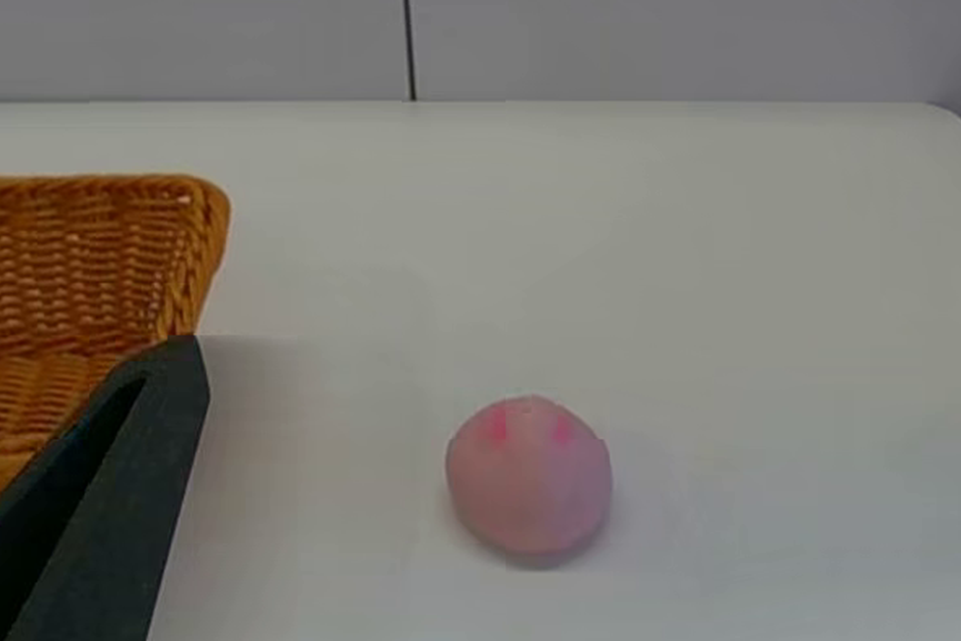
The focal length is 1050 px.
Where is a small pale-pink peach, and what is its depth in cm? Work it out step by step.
Location: (530, 474)
Edge pixels: (467, 422), (594, 540)
Size in the image = √((594 - 467)² + (540 - 422)²) = 173 px
Physical size ≈ 6.2 cm
Distance = focal length · physical size / size in the image = 1050 · 6.2 / 173 = 37.6 cm
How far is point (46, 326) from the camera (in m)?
0.471
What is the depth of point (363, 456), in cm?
43.5
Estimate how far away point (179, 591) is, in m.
0.380
